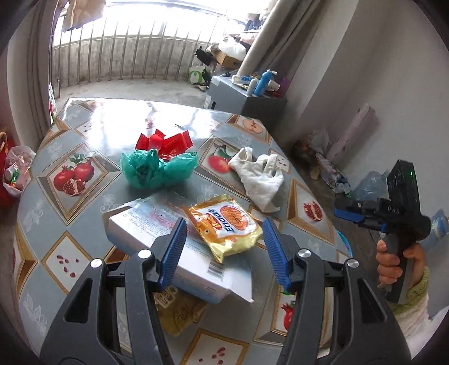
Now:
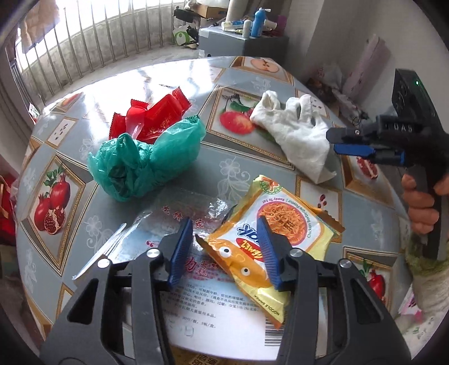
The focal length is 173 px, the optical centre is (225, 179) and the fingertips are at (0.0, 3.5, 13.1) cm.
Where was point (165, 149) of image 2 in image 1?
[174, 166]
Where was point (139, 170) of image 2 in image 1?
[156, 173]
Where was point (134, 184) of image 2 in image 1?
[150, 180]
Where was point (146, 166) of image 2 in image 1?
[161, 172]
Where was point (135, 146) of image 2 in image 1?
[158, 159]
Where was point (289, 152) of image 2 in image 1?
[248, 189]
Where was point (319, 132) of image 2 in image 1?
[275, 180]
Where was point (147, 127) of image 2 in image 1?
[162, 150]
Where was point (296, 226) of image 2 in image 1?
[241, 222]
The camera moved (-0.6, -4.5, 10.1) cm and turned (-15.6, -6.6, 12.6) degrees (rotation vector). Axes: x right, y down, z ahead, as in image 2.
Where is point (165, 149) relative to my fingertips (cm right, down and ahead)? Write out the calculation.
In image 1: (174, 166)
Lens distortion: small
Without the rotation = (174, 166) rotated by (15.6, 6.6, -12.6) degrees = (186, 128)
Parallax in x = 186 − 165 = 21 px
Pixels from centre = 186 − 225 = -39 px
Depth = (focal length × move right − pixels from centre × move ahead) / parallax = (173 × (-0.6) − (-39) × 10.1) / 21 = (-103.8 − (-393.9)) / 21 = 290.1 / 21 = 13.8 cm
Right of the camera ≈ -5.0 cm
Down from the camera ≈ -2.5 cm
Offset = (right, down, depth) − fingertips = (-5.0, -2.5, 13.8) − (0.0, 3.5, 13.1) = (-5.0, -6.0, 0.7) cm
Between the fingers? no
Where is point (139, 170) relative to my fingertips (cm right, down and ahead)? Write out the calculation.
In image 1: (156, 173)
Lens distortion: small
Without the rotation = (156, 173) rotated by (15.6, 6.6, -12.6) degrees = (171, 139)
Parallax in x = 171 − 139 = 32 px
Pixels from centre = 171 − 225 = -54 px
Depth = (focal length × move right − pixels from centre × move ahead) / parallax = (173 × (-0.6) − (-54) × 10.1) / 32 = (-103.8 − (-545.4)) / 32 = 441.6 / 32 = 13.8 cm
Right of the camera ≈ -7.5 cm
Down from the camera ≈ -0.7 cm
Offset = (right, down, depth) − fingertips = (-7.5, -0.7, 13.8) − (0.0, 3.5, 13.1) = (-7.5, -4.2, 0.7) cm
Between the fingers? no
